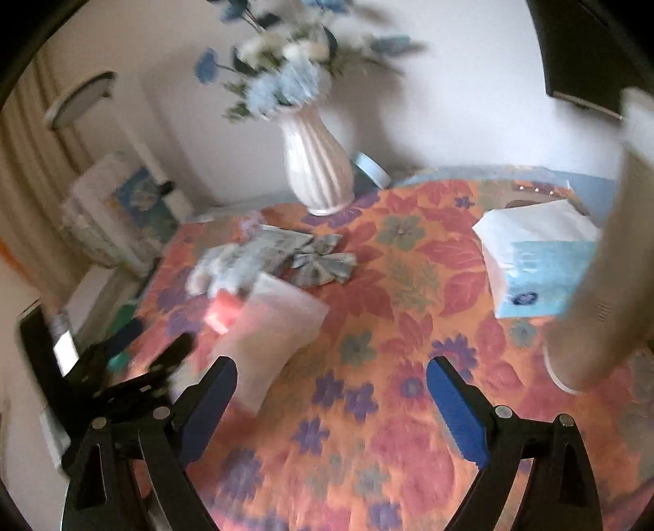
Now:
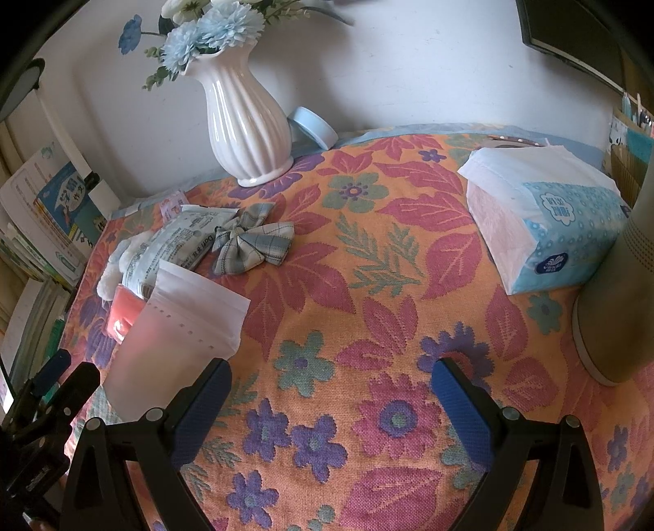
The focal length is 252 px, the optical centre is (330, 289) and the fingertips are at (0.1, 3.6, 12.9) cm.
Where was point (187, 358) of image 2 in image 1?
[284, 340]
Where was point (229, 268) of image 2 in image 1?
[309, 282]
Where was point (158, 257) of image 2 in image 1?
[251, 267]
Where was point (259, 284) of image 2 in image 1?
[330, 295]
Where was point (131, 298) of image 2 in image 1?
[230, 297]
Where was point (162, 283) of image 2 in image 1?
[262, 288]
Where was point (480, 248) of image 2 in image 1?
[483, 284]
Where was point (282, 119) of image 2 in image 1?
[346, 162]
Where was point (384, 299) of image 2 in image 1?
[413, 313]
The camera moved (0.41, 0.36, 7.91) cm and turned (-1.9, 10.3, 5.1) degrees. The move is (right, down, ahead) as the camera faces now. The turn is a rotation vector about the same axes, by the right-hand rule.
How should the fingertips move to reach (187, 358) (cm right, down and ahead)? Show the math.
Match in image 1: (284, 340)
Lens distortion: too large to triangulate
Depth ≈ 11.5 cm
Right of the camera ≈ -7.6 cm
Down from the camera ≈ 3.7 cm
From the fingertips = (right, down, depth) - fingertips = (-7.6, 3.7, 11.5) - (0.1, 3.6, 12.9) = (-7.7, 0.1, -1.4) cm
Between the fingers? no
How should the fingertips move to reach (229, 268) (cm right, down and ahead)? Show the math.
Match in image 1: (309, 282)
Lens distortion: too large to triangulate
Depth ≈ 16.9 cm
Right of the camera ≈ -7.2 cm
Down from the camera ≈ -1.6 cm
From the fingertips = (right, down, depth) - fingertips = (-7.2, -1.6, 16.9) - (0.1, 3.6, 12.9) = (-7.3, -5.2, 4.0) cm
Between the fingers? no
